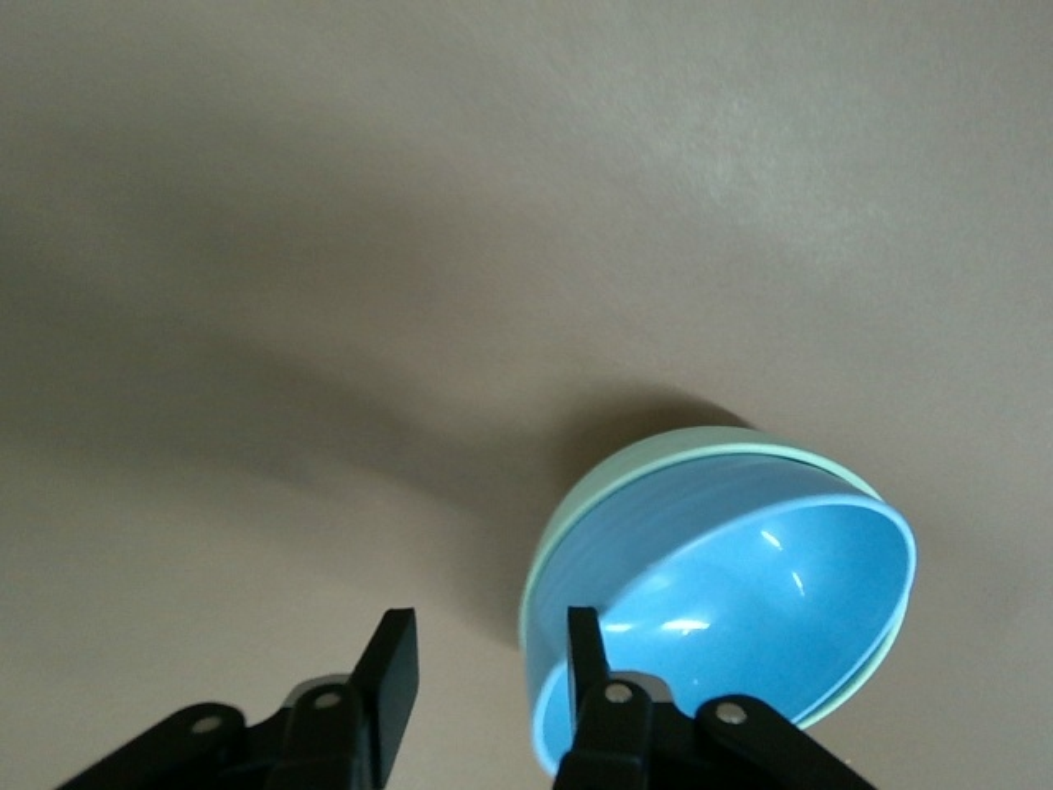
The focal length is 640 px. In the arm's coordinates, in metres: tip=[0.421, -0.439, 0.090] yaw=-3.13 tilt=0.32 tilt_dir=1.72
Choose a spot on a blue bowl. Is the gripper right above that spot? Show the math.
Blue bowl: at (741, 571)
Going straight down, the gripper lands at: (493, 462)
Error right in the image: about 0.098 m
Error up in the image: about -0.042 m
Image right, in the arm's axes = (cos(yaw), sin(yaw)) = (cos(-3.13), sin(-3.13)) = (-1.000, -0.012)
Image up, in the arm's axes = (-sin(yaw), cos(yaw)) = (0.012, -1.000)
Move = error right * image right + error up * image up = 0.098 * (-1.000, -0.012) + (-0.042) * (0.012, -1.000) = (-0.099, 0.041) m
New position = tip + move = (0.421, -0.439) + (-0.099, 0.041) = (0.322, -0.398) m
Length of the move = sqrt((-0.099)^2 + 0.041^2) = 0.107 m
Lined up (within 0.02 m)? 0.107 >= 0.02, so no
